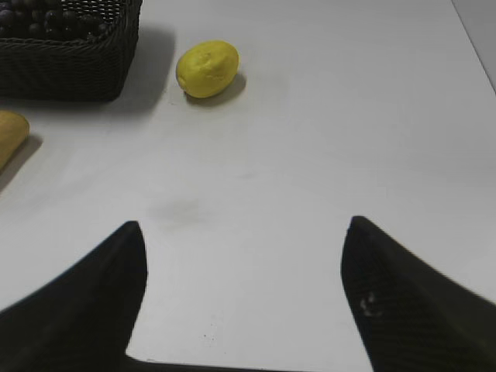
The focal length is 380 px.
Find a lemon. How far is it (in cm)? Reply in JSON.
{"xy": [207, 69], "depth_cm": 43.5}
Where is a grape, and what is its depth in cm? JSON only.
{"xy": [46, 18], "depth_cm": 47.9}
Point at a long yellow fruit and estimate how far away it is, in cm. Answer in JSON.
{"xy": [8, 136], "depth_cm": 38.6}
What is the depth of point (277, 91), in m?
0.480
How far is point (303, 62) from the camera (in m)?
0.514
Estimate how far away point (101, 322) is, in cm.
8.8
